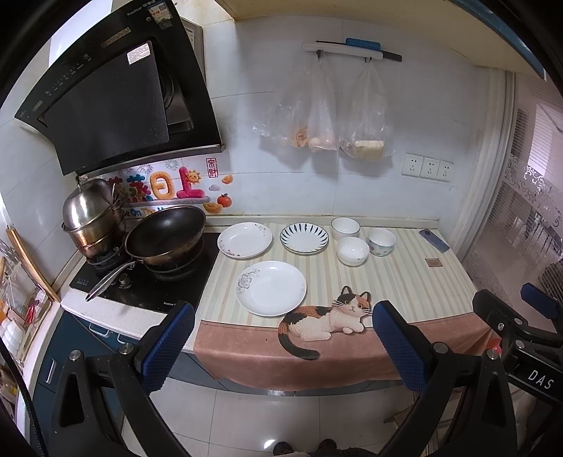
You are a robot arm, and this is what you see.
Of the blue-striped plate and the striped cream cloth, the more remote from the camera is the blue-striped plate.
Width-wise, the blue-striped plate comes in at 18.4 centimeters.
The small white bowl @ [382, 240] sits 74.7 centimeters from the camera.
